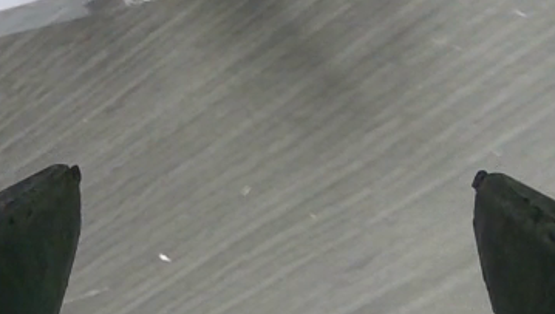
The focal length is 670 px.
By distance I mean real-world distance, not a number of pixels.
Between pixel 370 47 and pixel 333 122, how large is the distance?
0.025 meters

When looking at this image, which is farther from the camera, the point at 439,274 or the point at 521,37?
the point at 439,274

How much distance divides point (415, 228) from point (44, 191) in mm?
120

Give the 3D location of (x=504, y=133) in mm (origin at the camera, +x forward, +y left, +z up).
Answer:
(192, -66, 7)

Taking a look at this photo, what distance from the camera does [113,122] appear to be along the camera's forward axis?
18.9 centimetres

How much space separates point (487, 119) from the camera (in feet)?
0.623

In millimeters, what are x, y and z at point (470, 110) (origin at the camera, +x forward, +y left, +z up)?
(188, -55, 13)

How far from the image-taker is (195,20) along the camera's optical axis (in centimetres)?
17.3

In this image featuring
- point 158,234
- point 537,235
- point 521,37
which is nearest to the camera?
point 537,235

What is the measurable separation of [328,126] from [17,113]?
0.087 meters

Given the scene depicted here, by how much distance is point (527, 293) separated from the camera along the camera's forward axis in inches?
4.64

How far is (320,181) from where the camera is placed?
0.200 m

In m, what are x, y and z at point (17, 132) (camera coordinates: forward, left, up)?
(0.190, 0.074, 0.007)

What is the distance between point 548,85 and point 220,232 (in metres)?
0.106

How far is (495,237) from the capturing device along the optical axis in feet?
0.439

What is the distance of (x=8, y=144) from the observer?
0.193 m

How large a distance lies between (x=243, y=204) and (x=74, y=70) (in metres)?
0.063

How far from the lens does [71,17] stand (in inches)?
6.78

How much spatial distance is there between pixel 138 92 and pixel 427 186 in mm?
89

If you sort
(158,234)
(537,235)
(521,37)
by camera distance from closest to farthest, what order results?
1. (537,235)
2. (521,37)
3. (158,234)

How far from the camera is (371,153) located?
0.641ft

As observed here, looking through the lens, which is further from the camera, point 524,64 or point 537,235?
point 524,64

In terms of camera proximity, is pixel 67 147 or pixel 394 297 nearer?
pixel 67 147
